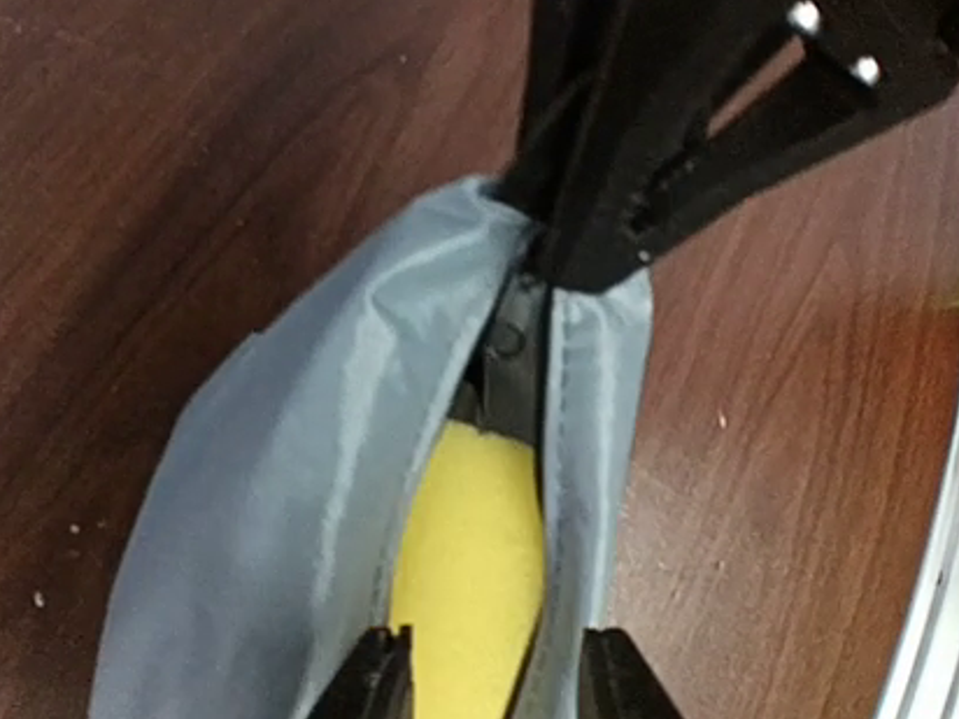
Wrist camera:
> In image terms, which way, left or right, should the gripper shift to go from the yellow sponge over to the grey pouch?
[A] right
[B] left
B
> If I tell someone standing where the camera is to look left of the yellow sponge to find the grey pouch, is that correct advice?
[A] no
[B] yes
B
